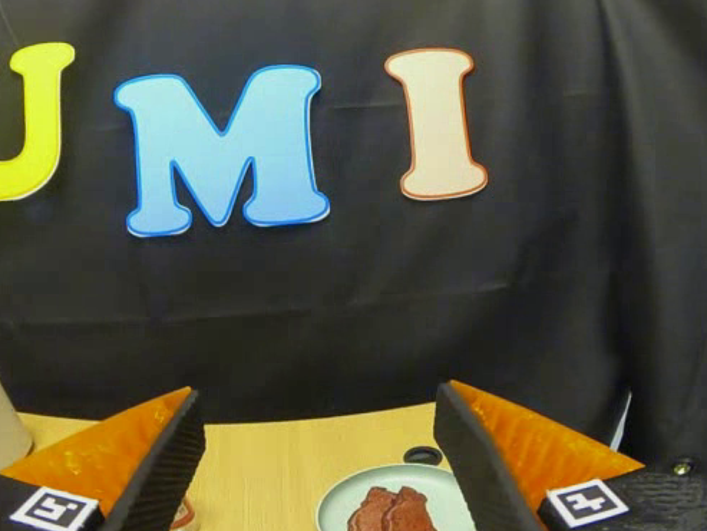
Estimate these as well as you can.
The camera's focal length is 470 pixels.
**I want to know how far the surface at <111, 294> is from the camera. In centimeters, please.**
69.8 centimeters

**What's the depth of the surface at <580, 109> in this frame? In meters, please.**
0.779 meters

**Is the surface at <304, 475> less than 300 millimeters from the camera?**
no

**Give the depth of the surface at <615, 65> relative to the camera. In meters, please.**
0.751 meters

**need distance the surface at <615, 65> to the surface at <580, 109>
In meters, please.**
0.151 meters

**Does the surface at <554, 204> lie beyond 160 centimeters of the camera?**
no

